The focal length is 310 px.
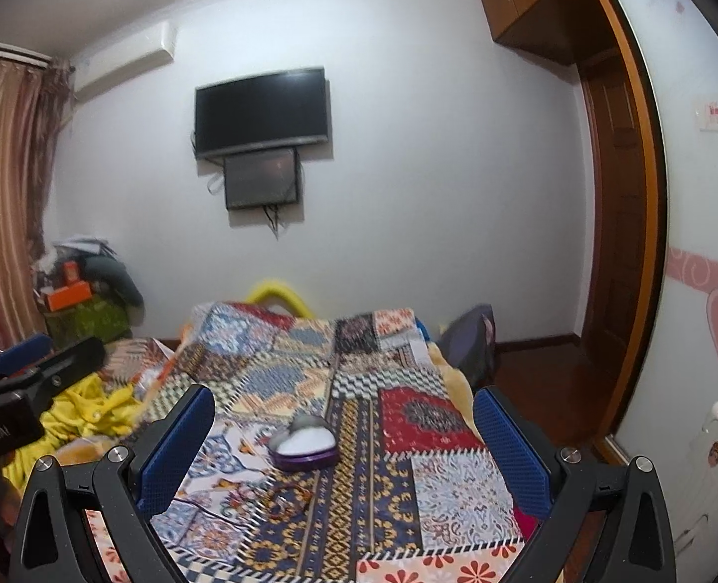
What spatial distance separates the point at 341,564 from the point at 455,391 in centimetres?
49.4

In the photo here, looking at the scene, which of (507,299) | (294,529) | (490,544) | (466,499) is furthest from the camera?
(507,299)

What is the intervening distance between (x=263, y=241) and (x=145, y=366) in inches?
36.28

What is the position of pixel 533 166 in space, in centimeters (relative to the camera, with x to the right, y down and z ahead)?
(109.9, -78.5, 159.0)

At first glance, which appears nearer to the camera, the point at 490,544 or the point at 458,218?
the point at 490,544

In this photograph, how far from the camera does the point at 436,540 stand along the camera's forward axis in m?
0.238

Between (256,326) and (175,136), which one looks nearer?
(256,326)

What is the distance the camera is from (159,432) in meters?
0.074

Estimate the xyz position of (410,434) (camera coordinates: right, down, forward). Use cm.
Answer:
(8.0, 21.4, 42.3)

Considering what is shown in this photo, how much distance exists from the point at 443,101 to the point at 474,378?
1.544 metres

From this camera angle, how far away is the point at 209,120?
4.431 feet

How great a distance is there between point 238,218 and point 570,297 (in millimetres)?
2245

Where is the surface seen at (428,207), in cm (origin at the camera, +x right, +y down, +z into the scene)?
(38.7, -46.3, 162.7)

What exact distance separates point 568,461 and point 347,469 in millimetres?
363

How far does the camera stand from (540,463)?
6.8cm

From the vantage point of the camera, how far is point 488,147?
1554 mm

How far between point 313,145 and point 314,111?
0.189 meters

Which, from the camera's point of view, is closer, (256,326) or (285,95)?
(256,326)

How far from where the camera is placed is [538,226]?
5.545ft

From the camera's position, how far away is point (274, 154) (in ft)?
4.708

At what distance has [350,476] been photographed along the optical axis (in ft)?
1.141

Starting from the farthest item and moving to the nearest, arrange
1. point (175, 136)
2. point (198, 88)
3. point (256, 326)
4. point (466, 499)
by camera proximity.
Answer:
point (175, 136), point (198, 88), point (256, 326), point (466, 499)

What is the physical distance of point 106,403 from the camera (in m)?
0.530
